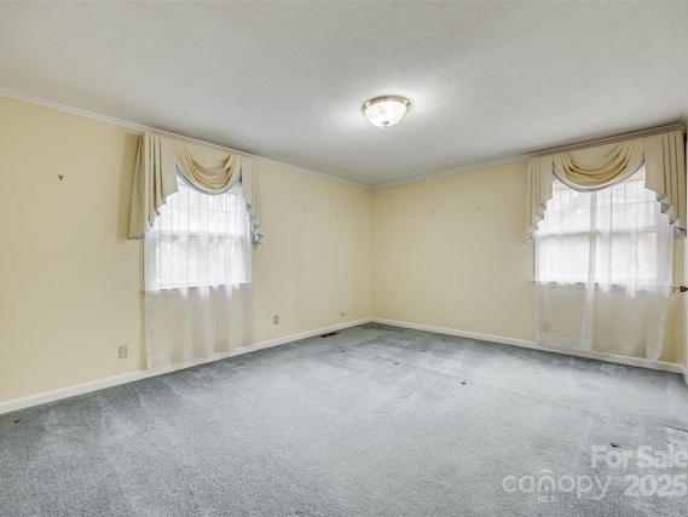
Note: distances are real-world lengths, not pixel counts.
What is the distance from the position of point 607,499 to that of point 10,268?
409 cm

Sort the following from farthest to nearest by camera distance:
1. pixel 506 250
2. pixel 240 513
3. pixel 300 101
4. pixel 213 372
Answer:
pixel 506 250 > pixel 213 372 > pixel 300 101 > pixel 240 513

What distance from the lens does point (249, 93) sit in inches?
104

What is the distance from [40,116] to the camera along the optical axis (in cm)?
265

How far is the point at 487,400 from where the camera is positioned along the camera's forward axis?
9.21ft

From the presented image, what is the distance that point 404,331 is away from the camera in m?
5.26

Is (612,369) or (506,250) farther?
(506,250)

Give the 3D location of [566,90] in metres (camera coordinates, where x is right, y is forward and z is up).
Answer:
(1.72, 2.71, 1.31)

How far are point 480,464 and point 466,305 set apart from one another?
3.17 meters

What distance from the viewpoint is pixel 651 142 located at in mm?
3513

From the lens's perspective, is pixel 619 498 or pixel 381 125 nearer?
pixel 619 498

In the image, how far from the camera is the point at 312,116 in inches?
121

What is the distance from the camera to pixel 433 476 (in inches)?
72.3

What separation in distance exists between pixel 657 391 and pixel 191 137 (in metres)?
4.98

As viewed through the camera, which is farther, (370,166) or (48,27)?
(370,166)

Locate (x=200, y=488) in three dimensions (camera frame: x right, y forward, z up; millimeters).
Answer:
(-739, 1691, -1174)

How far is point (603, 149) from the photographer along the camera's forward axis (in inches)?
149

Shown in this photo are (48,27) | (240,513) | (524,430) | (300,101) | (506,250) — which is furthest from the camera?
(506,250)

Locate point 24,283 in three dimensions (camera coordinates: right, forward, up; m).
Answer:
(-2.54, 2.56, -0.20)

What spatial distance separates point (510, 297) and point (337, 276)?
2.48 meters

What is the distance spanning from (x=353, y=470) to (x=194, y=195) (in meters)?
3.04

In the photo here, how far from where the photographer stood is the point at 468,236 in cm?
489

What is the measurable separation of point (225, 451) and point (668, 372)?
4.21 m
